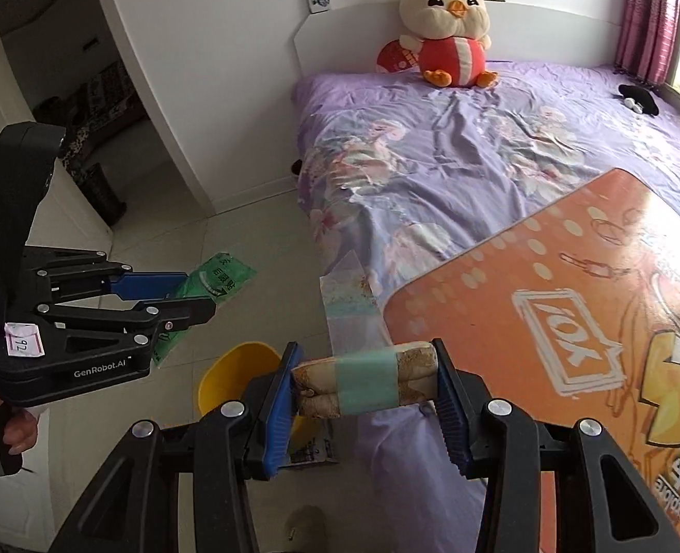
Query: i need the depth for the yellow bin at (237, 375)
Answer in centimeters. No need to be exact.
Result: 67 cm or so.
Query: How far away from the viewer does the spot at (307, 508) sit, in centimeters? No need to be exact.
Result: Roughly 71 cm from the viewpoint.
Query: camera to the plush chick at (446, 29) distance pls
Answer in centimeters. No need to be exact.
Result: The depth is 75 cm.
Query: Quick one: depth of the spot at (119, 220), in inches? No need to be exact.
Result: It's roughly 71 in from the lens.
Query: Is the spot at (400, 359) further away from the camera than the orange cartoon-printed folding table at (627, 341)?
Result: Nope.
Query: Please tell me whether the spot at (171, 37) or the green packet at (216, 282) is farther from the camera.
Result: The more distant is the spot at (171, 37).
